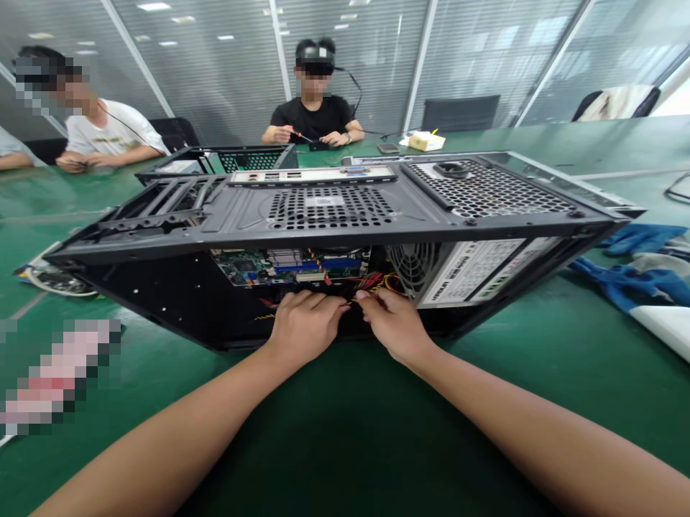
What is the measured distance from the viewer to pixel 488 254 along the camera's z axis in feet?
0.581

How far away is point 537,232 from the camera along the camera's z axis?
154mm

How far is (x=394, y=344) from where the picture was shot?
26.0cm

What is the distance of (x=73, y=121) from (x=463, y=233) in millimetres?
1967

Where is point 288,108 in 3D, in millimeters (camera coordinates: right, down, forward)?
(-313, -1080, 1231)

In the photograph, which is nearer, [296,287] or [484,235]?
[484,235]

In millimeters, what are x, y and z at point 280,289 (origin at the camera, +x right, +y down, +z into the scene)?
(-122, 77, 404)

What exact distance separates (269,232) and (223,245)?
0.029 meters

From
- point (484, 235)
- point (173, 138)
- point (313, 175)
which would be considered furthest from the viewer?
point (173, 138)

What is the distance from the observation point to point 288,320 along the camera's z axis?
26.9 centimetres

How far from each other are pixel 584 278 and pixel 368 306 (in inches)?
17.33

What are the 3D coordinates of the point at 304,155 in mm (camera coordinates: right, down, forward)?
(-214, -692, 1151)

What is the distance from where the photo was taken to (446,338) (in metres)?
0.327

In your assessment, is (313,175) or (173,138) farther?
(173,138)

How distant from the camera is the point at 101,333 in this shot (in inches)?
12.24

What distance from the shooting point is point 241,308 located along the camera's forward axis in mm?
365

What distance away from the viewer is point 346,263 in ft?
1.218

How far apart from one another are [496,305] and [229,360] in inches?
13.45

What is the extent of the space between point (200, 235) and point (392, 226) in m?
0.118

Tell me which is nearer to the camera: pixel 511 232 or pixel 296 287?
pixel 511 232

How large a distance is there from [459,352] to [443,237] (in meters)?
0.283

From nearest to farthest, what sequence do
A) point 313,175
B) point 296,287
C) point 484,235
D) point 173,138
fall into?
point 484,235
point 313,175
point 296,287
point 173,138

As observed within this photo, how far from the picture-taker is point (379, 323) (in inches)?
10.66
